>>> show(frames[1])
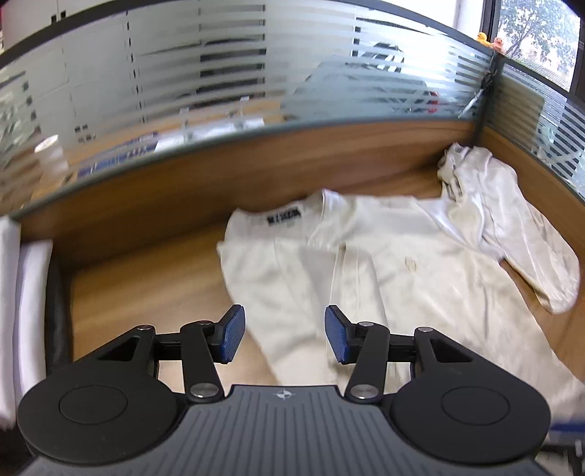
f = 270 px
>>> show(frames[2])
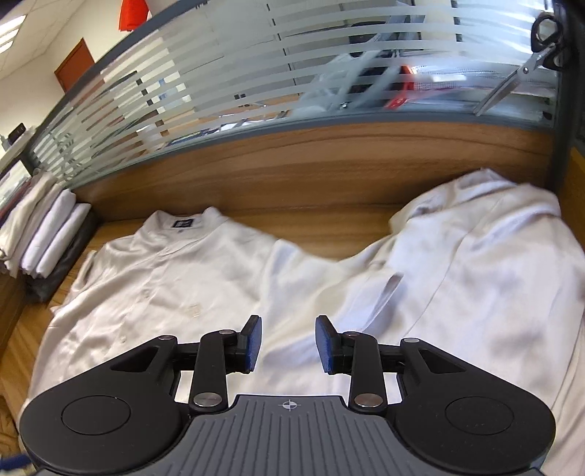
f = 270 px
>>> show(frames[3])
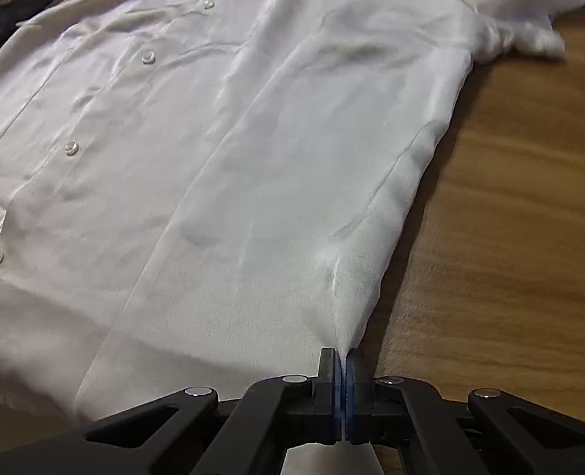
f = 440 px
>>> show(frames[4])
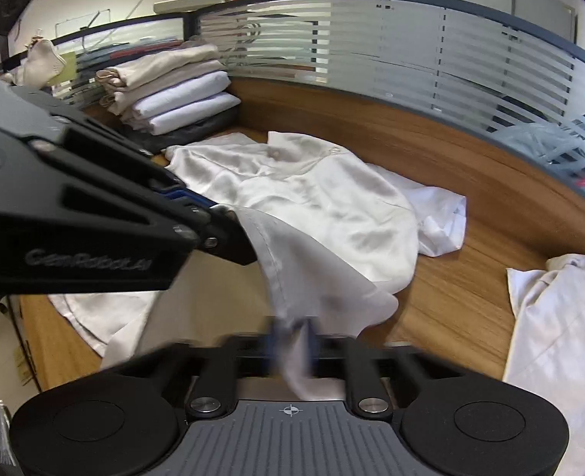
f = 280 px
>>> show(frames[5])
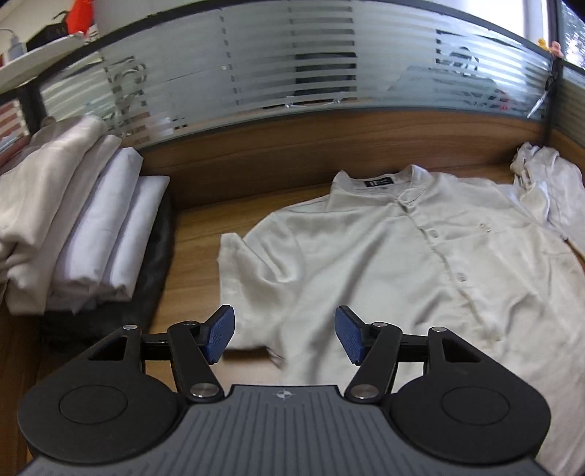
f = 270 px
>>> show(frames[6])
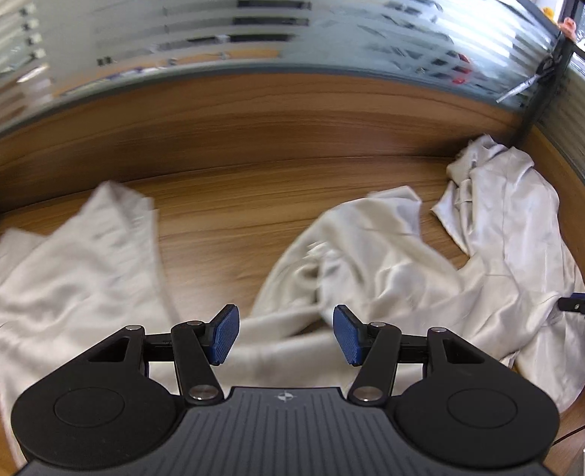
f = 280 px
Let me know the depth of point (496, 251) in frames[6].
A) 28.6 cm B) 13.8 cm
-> A
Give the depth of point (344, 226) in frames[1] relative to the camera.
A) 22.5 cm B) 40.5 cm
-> B
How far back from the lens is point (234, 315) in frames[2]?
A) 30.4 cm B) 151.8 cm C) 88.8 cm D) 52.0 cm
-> A
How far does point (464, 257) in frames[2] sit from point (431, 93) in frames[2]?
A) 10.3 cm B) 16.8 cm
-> B
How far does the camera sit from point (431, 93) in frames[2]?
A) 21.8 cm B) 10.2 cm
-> A
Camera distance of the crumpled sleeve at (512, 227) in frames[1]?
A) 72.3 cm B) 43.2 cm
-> B
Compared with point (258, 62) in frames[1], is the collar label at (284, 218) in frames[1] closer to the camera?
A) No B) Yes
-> A
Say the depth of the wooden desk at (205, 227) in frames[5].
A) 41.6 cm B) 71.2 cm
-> A
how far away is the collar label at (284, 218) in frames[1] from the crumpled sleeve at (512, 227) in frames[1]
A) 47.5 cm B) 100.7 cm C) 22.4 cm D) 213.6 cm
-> A
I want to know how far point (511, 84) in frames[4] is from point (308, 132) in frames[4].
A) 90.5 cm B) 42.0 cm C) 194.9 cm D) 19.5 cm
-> B
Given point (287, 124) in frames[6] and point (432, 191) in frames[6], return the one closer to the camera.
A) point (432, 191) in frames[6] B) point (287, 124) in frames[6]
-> B
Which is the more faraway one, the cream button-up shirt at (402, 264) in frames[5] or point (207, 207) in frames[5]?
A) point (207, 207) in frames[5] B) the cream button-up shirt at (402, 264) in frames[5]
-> A
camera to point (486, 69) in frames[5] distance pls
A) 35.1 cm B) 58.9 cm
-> A
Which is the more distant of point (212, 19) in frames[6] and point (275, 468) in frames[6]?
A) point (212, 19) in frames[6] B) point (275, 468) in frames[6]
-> A
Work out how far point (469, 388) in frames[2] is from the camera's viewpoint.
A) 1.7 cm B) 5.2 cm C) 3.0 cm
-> B
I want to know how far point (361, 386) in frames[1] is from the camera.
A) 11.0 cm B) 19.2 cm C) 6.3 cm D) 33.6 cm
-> C
